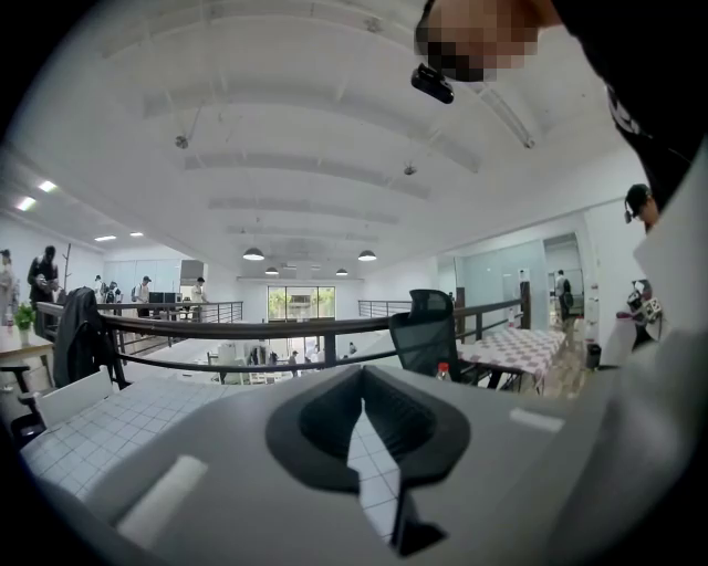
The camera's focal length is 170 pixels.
Between the surface at [337, 155] and the surface at [409, 253], the one that lies farther from the camera is the surface at [409, 253].
distance from the surface at [312, 231] to the surface at [436, 150] is roughly 390 centimetres
The vector from the surface at [409, 253] to the surface at [226, 259] has a length of 591 centimetres.
Taking the surface at [393, 144] as the reference, the surface at [226, 259] is farther away by 251 centimetres.
The camera is separated from the surface at [436, 150] by 211 centimetres.
From where the picture was taken, the surface at [312, 231] is about 493 centimetres away.
The distance from the camera to the surface at [329, 266] comes out to 650 centimetres.
